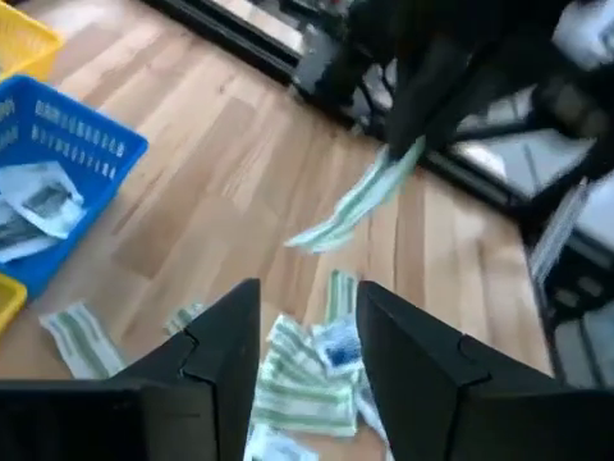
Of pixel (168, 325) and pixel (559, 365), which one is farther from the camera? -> pixel (559, 365)
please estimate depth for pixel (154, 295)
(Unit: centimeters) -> about 31.3cm
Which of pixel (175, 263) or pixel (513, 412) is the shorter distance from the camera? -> pixel (513, 412)
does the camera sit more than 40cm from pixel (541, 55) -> no
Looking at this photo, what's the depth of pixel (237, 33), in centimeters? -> about 58.3cm
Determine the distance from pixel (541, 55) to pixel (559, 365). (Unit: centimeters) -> about 44.8cm
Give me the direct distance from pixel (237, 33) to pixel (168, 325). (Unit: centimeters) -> about 44.8cm
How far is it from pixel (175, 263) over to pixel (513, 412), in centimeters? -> about 31.9cm
